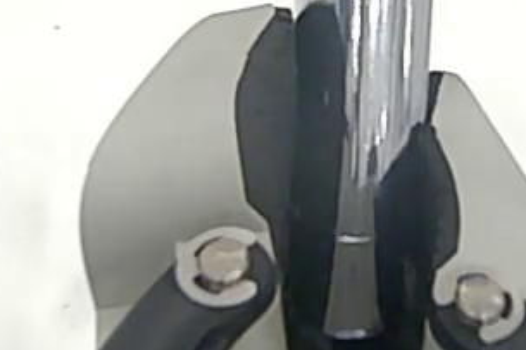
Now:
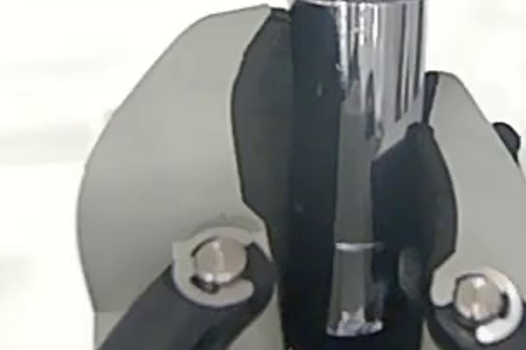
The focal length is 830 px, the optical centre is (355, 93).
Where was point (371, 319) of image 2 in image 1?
moved
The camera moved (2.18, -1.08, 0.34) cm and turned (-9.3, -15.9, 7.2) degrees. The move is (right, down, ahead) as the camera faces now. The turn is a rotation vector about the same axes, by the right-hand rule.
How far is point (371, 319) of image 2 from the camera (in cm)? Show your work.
In image 1: it moved, so can't triangulate
Depth by eye ~ 10.6 cm
